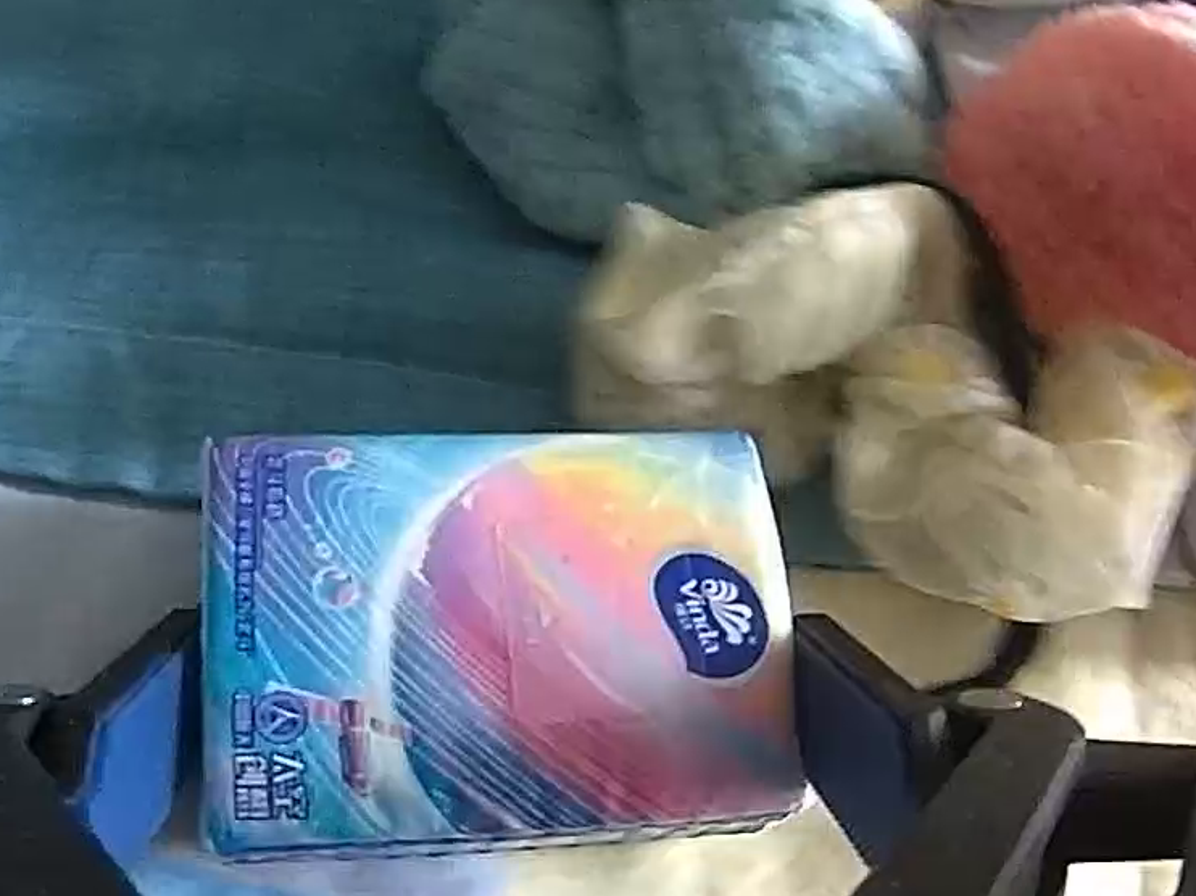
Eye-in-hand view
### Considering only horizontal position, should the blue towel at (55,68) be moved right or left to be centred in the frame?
right

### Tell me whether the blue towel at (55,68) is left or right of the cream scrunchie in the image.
left

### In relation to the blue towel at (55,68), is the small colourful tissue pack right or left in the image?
right

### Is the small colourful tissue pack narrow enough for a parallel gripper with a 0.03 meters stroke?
no

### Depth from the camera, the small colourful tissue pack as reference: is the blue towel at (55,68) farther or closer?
farther

